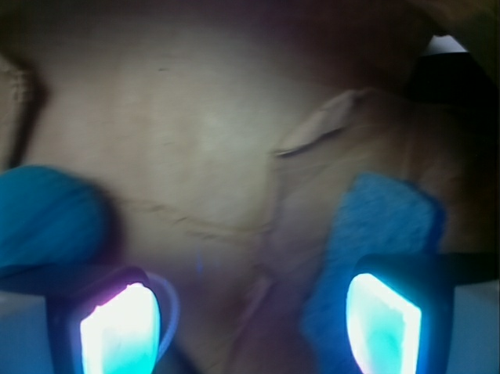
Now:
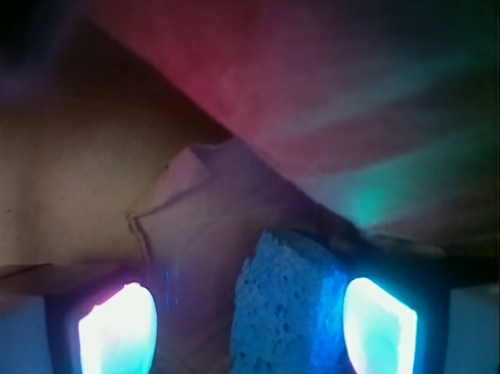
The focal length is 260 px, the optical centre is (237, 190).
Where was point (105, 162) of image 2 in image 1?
[242, 112]
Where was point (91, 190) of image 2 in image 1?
[230, 131]
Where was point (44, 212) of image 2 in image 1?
[195, 144]
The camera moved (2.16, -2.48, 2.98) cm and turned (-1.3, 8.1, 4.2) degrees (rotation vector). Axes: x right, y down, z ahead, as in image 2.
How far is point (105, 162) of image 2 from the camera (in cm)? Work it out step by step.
Match in image 1: (242, 112)
Lens distortion: small
With the camera's turn undone = (242, 112) rotated by (1.3, -8.1, -4.2) degrees = (199, 106)
Shift in x = 199 - 105 = 94 px
Pixels from centre = 199 - 237 = -38 px
Depth = (focal length * move right - pixels from centre * move ahead) / shift = (260 * 2.16 - (-38) * 2.98) / 94 = (561.6 - (-113.24)) / 94 = 674.84 / 94 = 7.2 cm
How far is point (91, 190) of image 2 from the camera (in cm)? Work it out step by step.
Match in image 1: (230, 131)
Lens distortion: small
With the camera's turn undone = (230, 131) rotated by (1.3, -8.1, -4.2) degrees = (188, 126)
Shift in x = 188 - 91 = 97 px
Pixels from centre = 188 - 237 = -49 px
Depth = (focal length * move right - pixels from centre * move ahead) / shift = (260 * 2.16 - (-49) * 2.98) / 97 = (561.6 - (-146.02)) / 97 = 707.62 / 97 = 7.3 cm
